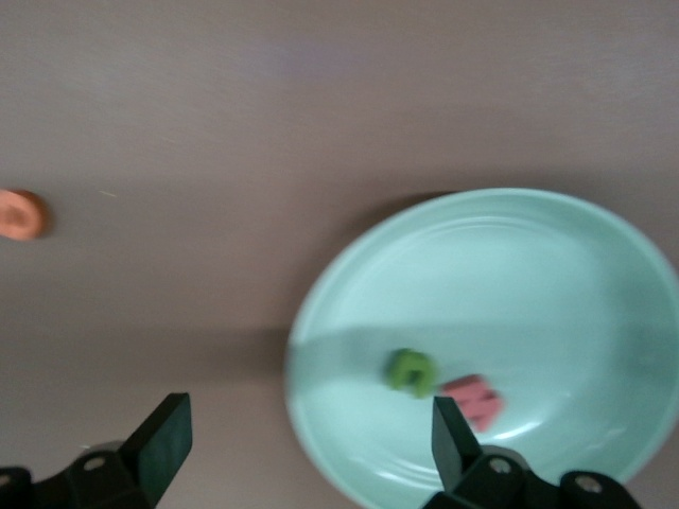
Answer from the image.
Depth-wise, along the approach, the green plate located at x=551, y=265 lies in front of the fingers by 0.05 m.
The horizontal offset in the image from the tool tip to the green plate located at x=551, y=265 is 0.12 m to the right.
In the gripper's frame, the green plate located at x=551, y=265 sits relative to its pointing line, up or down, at 0.05 m up.
